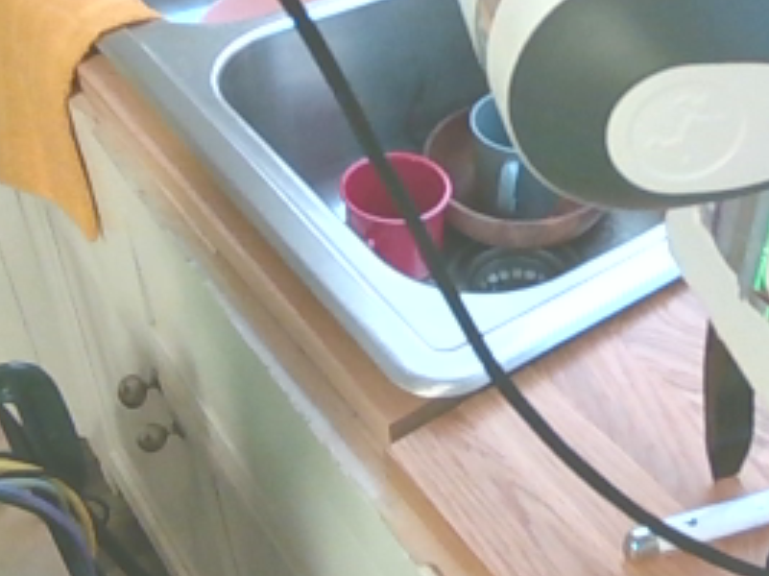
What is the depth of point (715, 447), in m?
0.543
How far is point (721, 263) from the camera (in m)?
0.485
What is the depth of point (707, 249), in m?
0.498
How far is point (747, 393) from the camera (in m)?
0.526
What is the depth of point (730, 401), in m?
0.526
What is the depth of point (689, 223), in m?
0.513
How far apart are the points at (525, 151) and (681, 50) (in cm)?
5.9
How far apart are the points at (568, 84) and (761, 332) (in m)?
0.192
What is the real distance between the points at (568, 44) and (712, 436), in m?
0.294
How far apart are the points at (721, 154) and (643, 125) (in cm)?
2.6
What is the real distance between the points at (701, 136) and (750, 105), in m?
0.016
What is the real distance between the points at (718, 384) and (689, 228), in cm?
7.4
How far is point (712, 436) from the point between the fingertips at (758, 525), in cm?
4.5
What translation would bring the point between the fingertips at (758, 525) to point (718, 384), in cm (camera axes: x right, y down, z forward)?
-2.0, -6.7, -0.5
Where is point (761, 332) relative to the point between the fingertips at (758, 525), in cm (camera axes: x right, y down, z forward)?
-1.6, -10.2, -7.1
